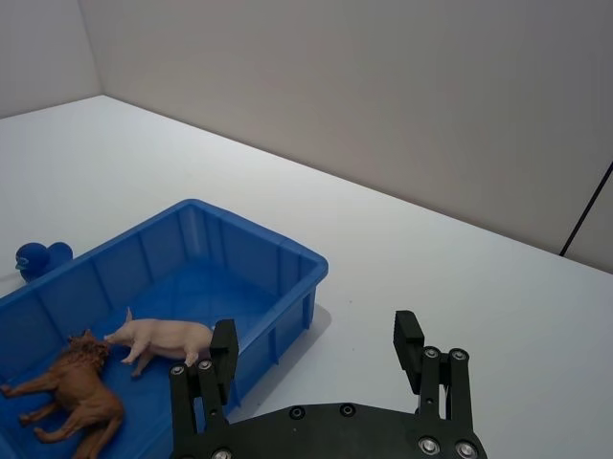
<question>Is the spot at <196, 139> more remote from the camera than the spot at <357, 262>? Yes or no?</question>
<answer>yes</answer>
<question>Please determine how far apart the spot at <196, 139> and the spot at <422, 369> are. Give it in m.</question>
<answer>0.643</answer>
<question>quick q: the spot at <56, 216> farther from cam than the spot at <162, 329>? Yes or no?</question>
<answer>yes</answer>
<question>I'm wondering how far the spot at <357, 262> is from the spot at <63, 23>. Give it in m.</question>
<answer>0.783</answer>
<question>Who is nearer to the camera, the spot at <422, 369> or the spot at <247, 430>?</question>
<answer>spot at <247, 430></answer>
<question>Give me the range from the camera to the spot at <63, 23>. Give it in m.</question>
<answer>0.756</answer>
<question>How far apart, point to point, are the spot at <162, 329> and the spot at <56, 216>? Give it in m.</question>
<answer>0.293</answer>
